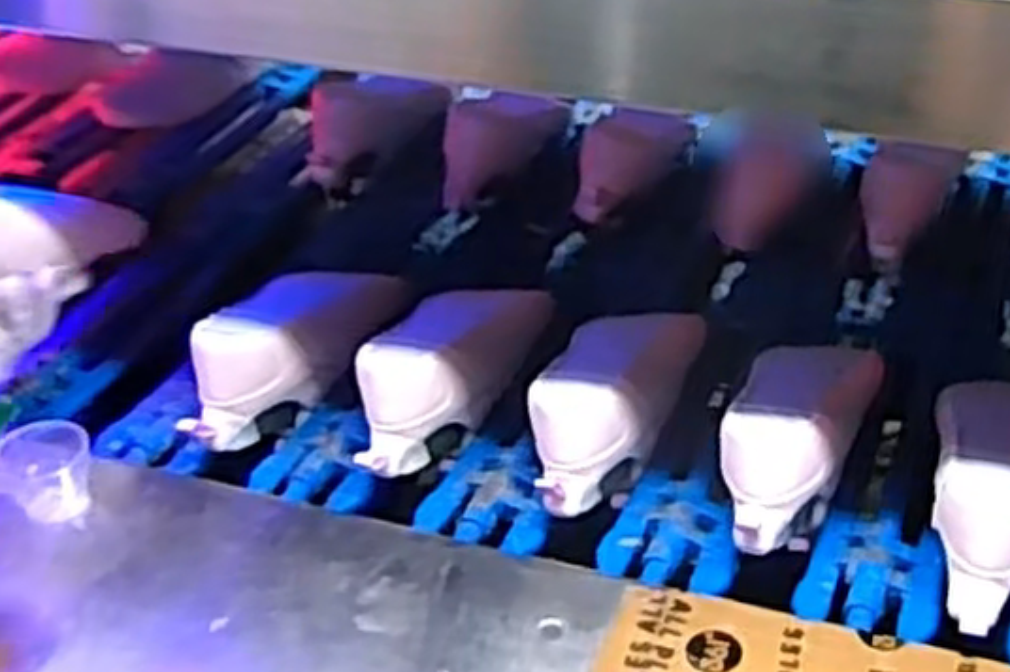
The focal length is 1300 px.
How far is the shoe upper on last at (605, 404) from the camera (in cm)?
99.2
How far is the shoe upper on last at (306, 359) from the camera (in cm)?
107.8
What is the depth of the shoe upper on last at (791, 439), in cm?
96.1
